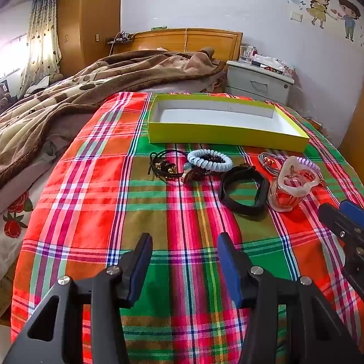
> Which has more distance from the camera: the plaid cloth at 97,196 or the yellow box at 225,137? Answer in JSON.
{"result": "yellow box"}
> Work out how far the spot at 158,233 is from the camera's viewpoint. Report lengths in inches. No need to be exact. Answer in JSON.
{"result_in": 6}
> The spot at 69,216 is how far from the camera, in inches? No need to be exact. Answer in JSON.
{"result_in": 6}
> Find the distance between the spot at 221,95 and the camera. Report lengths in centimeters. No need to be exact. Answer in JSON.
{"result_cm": 43}
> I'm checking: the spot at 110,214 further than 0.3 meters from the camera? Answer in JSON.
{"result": false}
